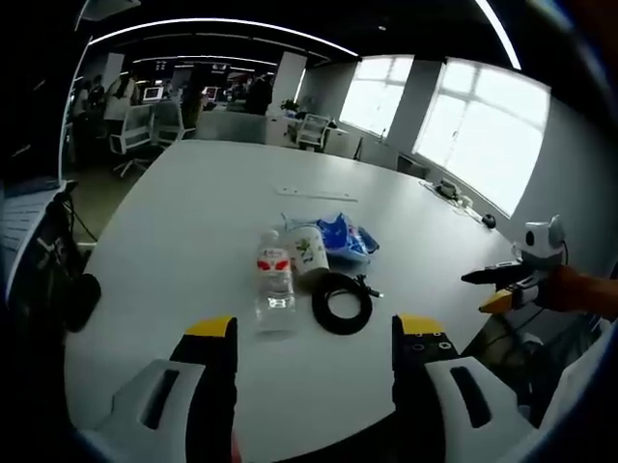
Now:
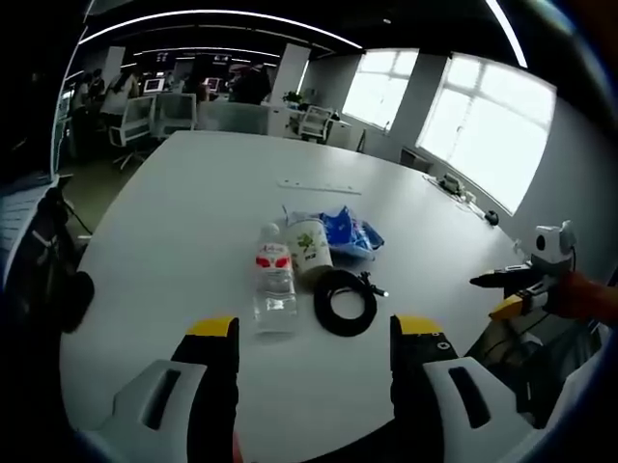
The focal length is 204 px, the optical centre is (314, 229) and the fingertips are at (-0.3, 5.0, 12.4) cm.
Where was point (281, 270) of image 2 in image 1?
[281, 272]
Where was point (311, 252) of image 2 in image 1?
[308, 255]
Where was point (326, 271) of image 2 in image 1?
[323, 274]
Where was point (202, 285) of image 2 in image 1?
[204, 288]
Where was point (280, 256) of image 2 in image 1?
[279, 259]
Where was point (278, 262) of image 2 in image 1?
[278, 265]
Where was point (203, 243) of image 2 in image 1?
[205, 249]
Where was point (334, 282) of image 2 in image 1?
[331, 284]
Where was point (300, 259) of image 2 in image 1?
[298, 263]
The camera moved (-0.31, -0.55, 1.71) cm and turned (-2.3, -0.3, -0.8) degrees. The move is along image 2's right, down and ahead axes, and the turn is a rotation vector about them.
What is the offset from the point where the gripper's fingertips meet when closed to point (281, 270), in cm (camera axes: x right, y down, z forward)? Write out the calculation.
Match in image 1: (281, 272)
Lens distortion: small
With the camera's turn undone = (281, 272) rotated by (2.3, 0.3, 0.8) degrees = (282, 263)
Shift in y = 263 - 270 = -7 px, too small to triangulate
Depth ≈ 25.3 cm
Right of the camera ≈ -4.2 cm
Down from the camera ≈ 5.2 cm
Offset = (right, down, depth) - fingertips = (-4.2, 5.2, 25.3) - (-0.3, 5.0, 12.4) = (-3.9, 0.2, 12.9) cm
Would closing now pinch that exact spot? no
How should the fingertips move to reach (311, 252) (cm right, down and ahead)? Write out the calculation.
Match in image 1: (308, 255)
Lens distortion: small
With the camera's turn undone = (308, 255) rotated by (2.3, 0.3, 0.8) degrees = (309, 247)
Shift in y = 247 - 252 = -5 px, too small to triangulate
Depth ≈ 29.3 cm
Right of the camera = (x - centre x) * depth / focal length = (311 - 314) * 29.3 / 204 = -0.4 cm
Down from the camera = (y - centre y) * depth / focal length = (252 - 229) * 29.3 / 204 = 3.3 cm
Offset = (right, down, depth) - fingertips = (-0.4, 3.3, 29.3) - (-0.3, 5.0, 12.4) = (-0.1, -1.7, 16.9) cm
Would closing now pinch that exact spot? no
